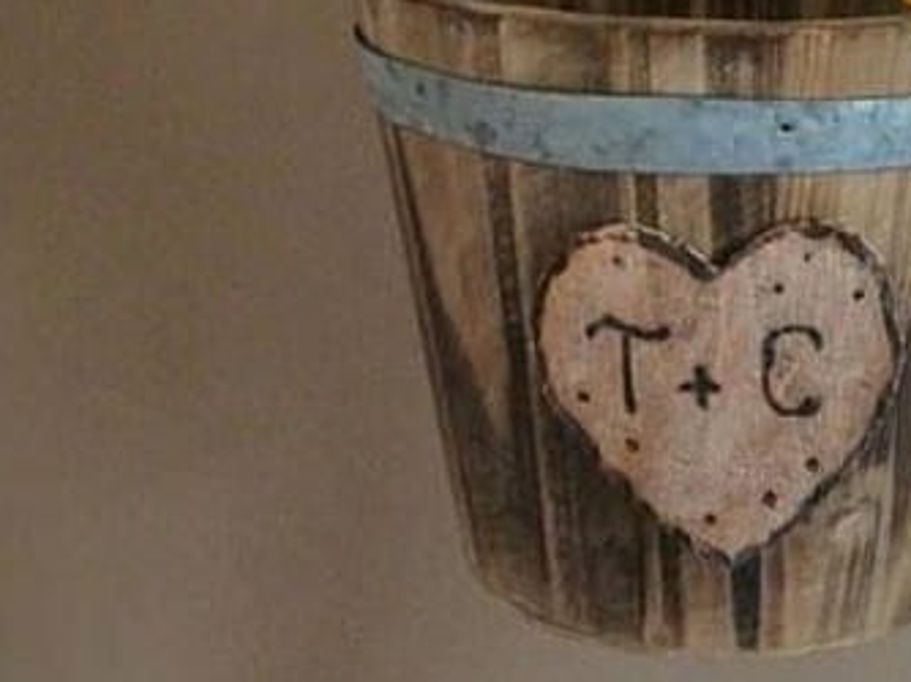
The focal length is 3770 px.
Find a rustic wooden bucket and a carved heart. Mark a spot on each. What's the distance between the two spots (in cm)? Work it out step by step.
Rustic wooden bucket: pixel (694, 214), depth ≈ 69.0 cm
Carved heart: pixel (721, 369), depth ≈ 70.0 cm
Difference in the image plane ≈ 3.0 cm
Depth difference = 70.0 − 69.0 = 1.0 cm
Distance = √(difference in the image plane² + depth difference²) = √(3.0² + 1.0²) = 3.2 cm
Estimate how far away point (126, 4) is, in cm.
92.0
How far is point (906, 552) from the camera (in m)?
0.737
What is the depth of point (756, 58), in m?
0.676
